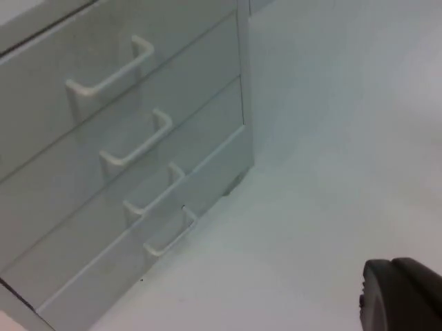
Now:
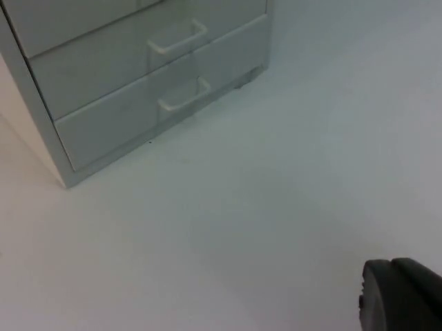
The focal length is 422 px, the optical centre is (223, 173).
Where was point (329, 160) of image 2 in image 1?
[333, 278]
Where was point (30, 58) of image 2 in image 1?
out of view
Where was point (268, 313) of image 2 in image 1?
out of view
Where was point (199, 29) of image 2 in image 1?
[178, 176]
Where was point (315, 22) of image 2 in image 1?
[296, 99]
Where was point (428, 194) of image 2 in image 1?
out of view
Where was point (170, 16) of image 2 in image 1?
[144, 173]
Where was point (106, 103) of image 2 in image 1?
[88, 271]
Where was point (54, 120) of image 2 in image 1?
[36, 308]
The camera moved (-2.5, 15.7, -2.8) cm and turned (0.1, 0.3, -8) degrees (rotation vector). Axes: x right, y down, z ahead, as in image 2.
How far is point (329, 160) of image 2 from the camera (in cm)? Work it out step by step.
Same point in image 1: (333, 278)
Lens distortion: small
Corrected for the turn = (333, 278) rotated by (-0.1, -0.3, 8) degrees = (315, 293)
Shift in y = 293 - 160 = 133 px
Pixels from centre = 293 - 173 = 120 px
Depth = (focal length * move down - pixels from centre * move ahead) / shift = (422 * 15.7 - 120 * (-2.8)) / 133 = (6625.4 - (-336)) / 133 = 6961.4 / 133 = 52.3 cm
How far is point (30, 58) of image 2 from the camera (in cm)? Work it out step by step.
Same point in image 1: out of view, so can't triangulate
Estimated depth ~ 37.4 cm
